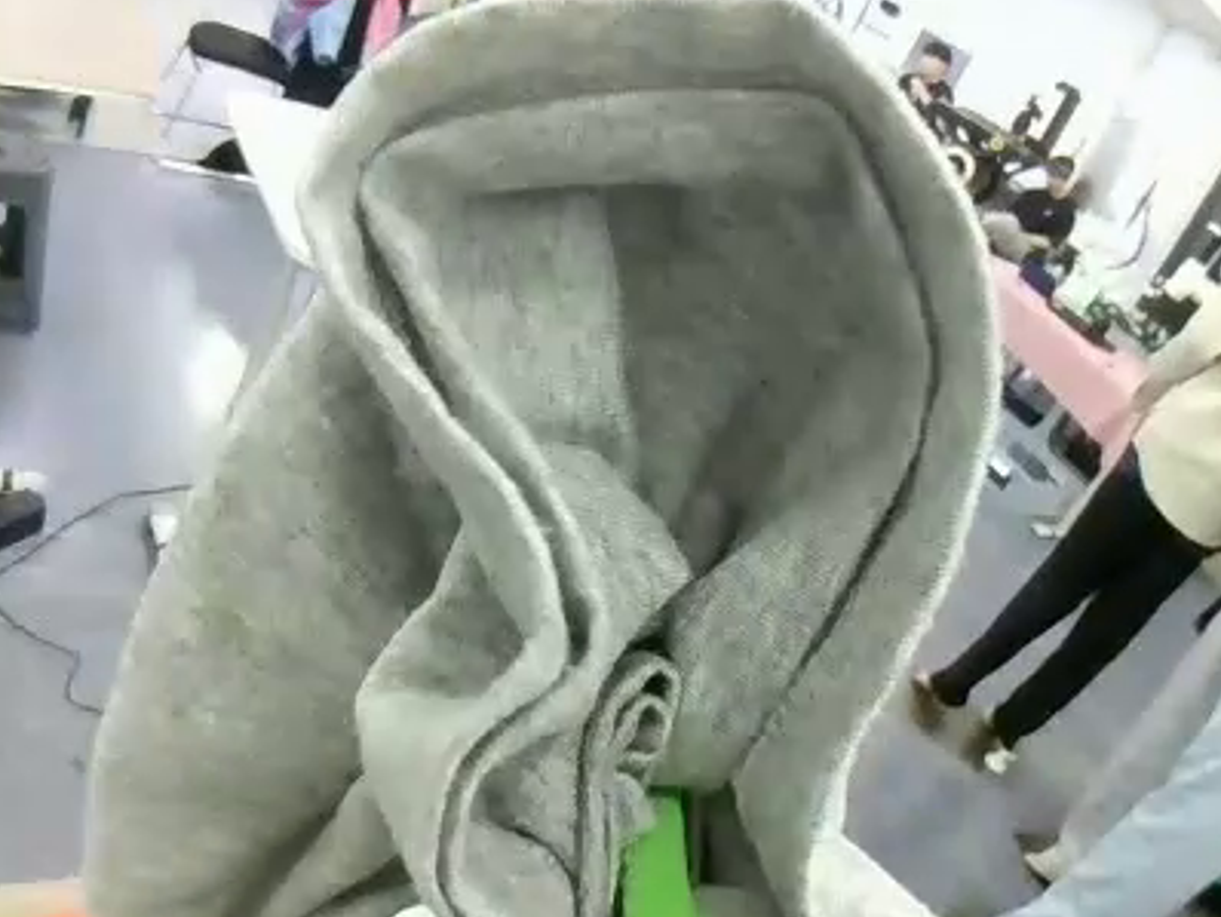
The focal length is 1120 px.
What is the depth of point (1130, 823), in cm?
173.7
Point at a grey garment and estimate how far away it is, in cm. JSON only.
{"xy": [584, 510], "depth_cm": 11.8}
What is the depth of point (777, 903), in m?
0.122
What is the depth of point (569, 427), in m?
0.121
